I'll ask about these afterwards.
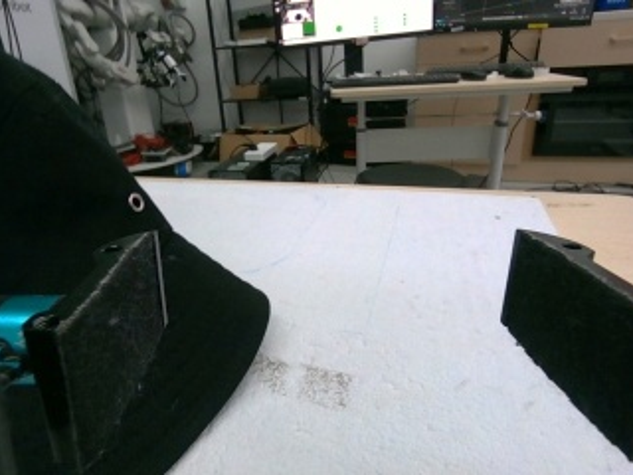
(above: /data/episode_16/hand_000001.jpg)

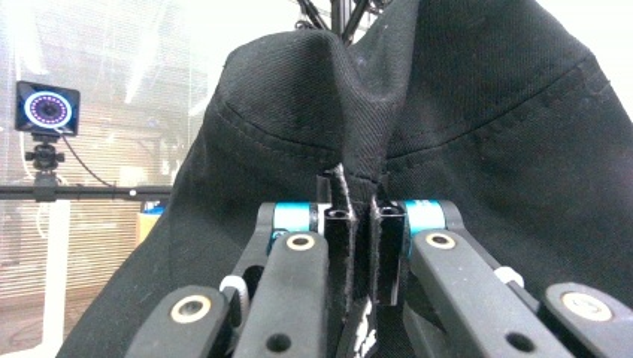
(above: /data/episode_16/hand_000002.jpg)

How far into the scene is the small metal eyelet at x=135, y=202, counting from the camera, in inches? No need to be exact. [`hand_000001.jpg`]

About 8 inches

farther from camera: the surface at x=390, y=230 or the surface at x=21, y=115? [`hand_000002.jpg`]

The surface at x=21, y=115

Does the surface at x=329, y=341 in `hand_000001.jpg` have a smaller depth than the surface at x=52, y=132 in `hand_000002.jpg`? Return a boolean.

True

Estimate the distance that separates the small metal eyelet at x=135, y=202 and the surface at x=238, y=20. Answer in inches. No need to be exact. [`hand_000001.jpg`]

About 138 inches

